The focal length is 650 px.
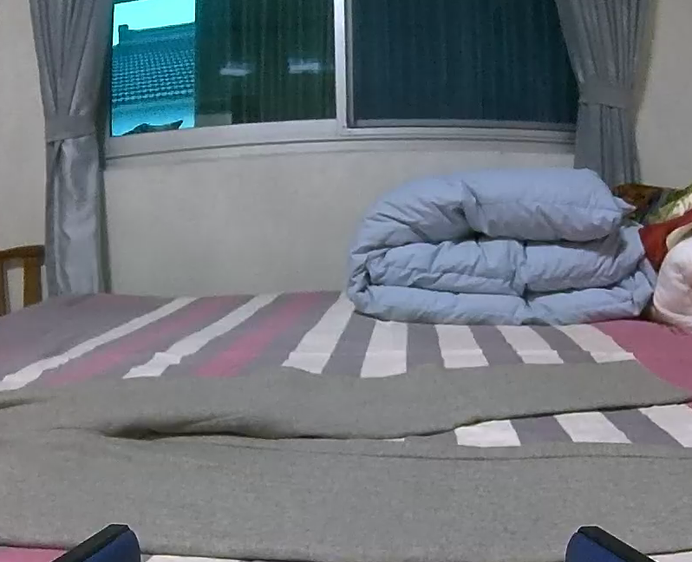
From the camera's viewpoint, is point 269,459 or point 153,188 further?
point 153,188

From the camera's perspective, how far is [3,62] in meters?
2.021

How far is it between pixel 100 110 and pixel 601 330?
5.733 ft

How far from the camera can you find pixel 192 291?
6.916 ft

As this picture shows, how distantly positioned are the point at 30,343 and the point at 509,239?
0.882 meters

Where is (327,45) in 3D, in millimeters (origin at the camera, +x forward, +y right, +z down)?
(2089, -64, -800)

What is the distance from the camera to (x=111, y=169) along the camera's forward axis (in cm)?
209.4

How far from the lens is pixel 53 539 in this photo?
1.222ft

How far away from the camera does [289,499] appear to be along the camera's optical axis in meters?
0.452

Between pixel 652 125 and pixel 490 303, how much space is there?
4.315ft

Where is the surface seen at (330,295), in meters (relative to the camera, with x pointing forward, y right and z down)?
(1.478, -0.035, 0.032)

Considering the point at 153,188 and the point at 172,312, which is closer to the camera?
the point at 172,312

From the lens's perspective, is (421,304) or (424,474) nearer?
(424,474)

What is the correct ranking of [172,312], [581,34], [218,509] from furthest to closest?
1. [581,34]
2. [172,312]
3. [218,509]

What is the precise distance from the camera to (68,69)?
1.932 m

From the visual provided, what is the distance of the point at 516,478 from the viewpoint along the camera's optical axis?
474 millimetres

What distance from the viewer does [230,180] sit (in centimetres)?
209.0

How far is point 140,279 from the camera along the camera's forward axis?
6.923 ft

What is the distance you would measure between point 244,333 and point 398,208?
1.151 feet

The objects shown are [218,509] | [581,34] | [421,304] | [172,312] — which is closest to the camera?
[218,509]

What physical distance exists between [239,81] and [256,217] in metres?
0.478

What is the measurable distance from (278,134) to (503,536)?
1857 millimetres

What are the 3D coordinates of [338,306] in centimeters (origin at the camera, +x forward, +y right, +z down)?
(130.8, -1.5, 5.1)
